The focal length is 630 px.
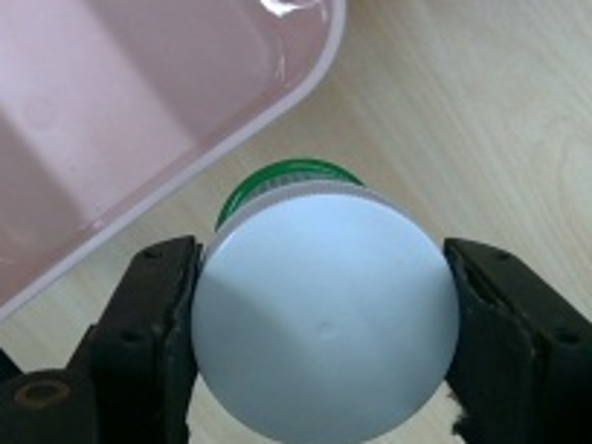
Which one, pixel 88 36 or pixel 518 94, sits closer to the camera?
pixel 88 36

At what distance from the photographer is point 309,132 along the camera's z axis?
0.27 meters

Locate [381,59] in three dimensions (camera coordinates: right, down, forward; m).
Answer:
(0.036, -0.068, 0.271)

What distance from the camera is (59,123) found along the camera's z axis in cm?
26.1

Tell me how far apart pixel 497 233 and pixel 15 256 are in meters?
0.21

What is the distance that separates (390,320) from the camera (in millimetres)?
91

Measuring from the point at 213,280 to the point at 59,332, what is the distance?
0.706 ft

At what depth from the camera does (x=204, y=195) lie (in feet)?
0.90

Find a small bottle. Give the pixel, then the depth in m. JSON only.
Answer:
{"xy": [323, 332], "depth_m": 0.091}

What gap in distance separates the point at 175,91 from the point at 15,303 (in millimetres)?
137

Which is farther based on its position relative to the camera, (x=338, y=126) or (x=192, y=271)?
(x=338, y=126)

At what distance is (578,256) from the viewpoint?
29.3 cm

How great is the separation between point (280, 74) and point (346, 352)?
7.64 inches

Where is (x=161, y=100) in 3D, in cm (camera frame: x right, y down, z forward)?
(-5.7, -5.1, 26.4)

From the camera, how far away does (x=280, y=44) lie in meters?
0.27

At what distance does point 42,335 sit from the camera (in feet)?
0.91

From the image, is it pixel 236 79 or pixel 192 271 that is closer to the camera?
pixel 192 271

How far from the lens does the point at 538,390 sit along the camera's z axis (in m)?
0.07
